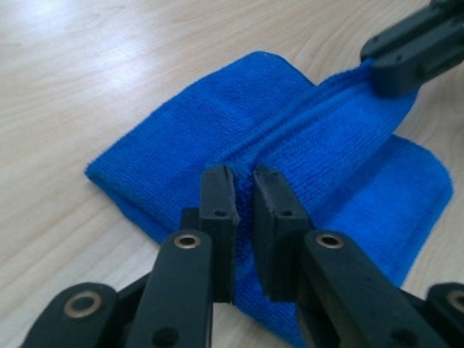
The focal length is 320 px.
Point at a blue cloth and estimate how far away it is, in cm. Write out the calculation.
Pixel: (237, 112)
Edges: (188, 88), (409, 268)
Apparent span = sqrt((409 - 188)**2 + (268 - 88)**2) = 285 px
Physical span ~ 14.5 cm
Depth = focal length * physical span / apparent span = 320 * 14.5 / 285 = 16.3 cm
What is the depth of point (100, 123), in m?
0.196
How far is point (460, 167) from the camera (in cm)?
20.0
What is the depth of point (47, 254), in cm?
14.5
